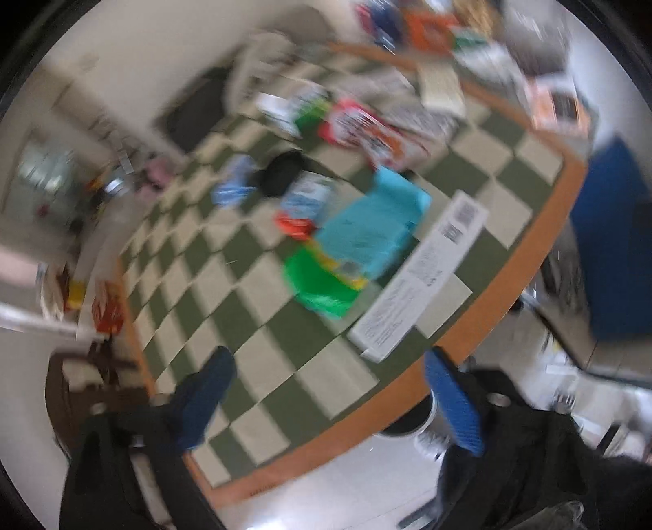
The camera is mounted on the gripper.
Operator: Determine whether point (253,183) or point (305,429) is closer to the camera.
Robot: Should be point (305,429).
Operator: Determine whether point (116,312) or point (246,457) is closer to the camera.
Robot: Should be point (246,457).
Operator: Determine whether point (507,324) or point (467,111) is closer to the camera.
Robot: Should be point (467,111).
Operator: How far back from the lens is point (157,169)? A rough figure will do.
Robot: The depth is 110 cm.
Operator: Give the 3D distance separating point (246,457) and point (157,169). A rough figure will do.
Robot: approx 147 cm
